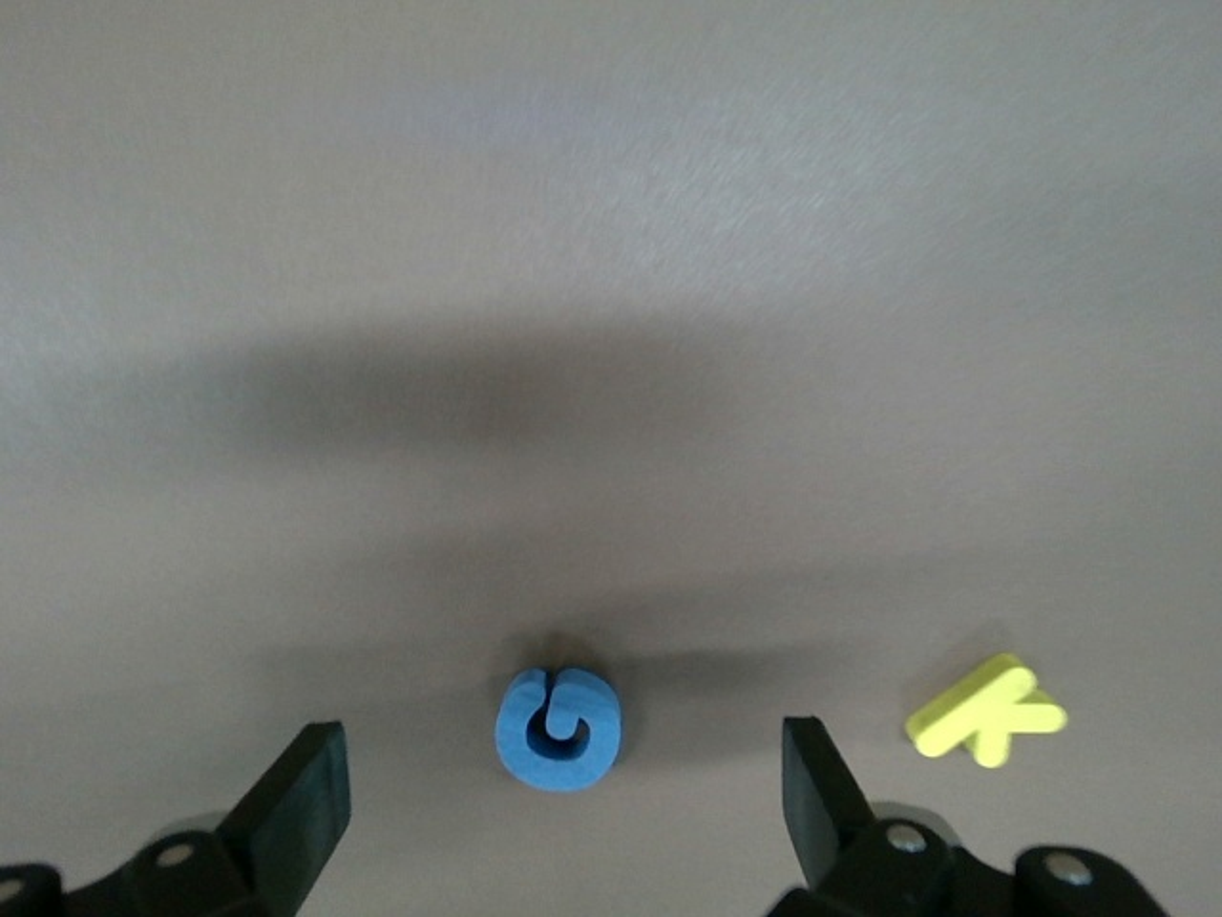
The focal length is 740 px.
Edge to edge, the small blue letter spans 31 millimetres.
